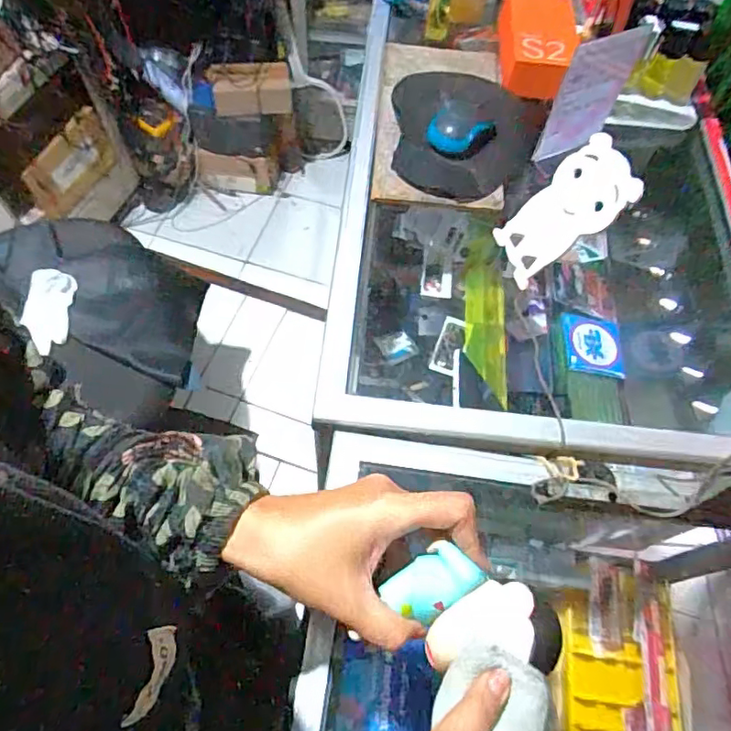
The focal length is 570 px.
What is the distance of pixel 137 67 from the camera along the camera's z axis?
1.60 m

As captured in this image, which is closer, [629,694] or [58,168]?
[629,694]

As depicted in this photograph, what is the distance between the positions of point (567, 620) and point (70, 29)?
159.0 cm

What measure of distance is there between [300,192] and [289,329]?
0.53 m

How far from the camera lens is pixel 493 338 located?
2.515ft

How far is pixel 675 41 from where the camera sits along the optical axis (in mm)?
688

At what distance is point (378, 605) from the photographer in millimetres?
311

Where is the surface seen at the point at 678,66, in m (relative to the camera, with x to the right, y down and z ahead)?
(0.392, -0.375, 0.717)

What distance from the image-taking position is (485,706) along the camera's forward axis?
0.27m

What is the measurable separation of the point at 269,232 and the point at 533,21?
117.5 centimetres

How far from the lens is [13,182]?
4.594 feet

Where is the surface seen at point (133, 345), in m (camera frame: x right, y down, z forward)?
(-0.423, -0.036, 1.041)

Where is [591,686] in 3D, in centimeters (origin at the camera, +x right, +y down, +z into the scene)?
(28.8, 40.9, 72.8)

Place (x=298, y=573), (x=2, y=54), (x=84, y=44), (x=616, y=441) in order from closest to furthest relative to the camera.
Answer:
1. (x=298, y=573)
2. (x=616, y=441)
3. (x=2, y=54)
4. (x=84, y=44)

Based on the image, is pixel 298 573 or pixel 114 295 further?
pixel 114 295

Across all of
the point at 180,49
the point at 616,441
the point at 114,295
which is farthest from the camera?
the point at 180,49

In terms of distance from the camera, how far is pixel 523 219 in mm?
623

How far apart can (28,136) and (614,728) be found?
64.79 inches

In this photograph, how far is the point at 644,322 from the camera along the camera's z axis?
1.00 metres

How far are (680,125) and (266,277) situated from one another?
47.64 inches

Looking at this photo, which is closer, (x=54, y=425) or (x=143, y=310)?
(x=54, y=425)

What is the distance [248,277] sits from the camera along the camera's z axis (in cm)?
173.8

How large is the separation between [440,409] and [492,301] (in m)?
0.29
